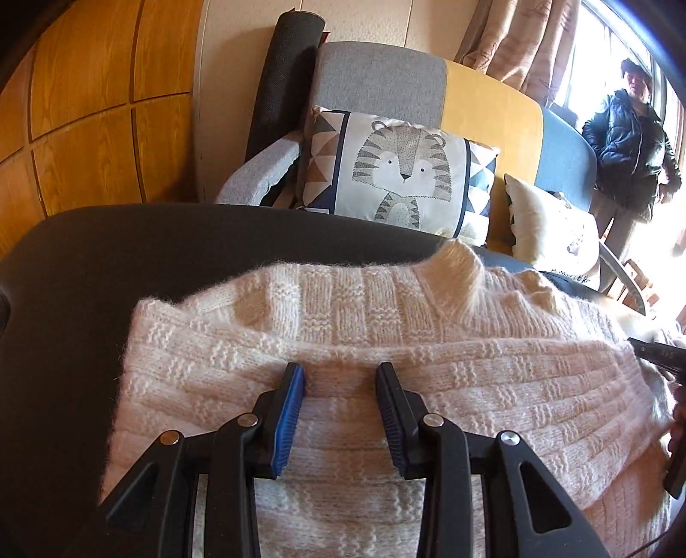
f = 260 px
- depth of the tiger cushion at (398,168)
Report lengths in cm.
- Estimated at 56.5 centimetres.
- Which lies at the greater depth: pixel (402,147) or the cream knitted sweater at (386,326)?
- That's pixel (402,147).
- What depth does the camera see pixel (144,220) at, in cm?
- Approximately 24.6 centimetres.
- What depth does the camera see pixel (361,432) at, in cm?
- 10.4 centimetres.
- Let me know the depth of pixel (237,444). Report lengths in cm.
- The depth is 6.5 centimetres.
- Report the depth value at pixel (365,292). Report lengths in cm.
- About 16.6 centimetres.
